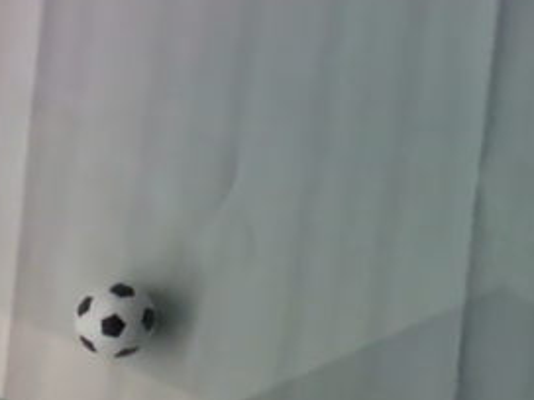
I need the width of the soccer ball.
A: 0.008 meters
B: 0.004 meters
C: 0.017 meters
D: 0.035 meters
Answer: D: 0.035 meters
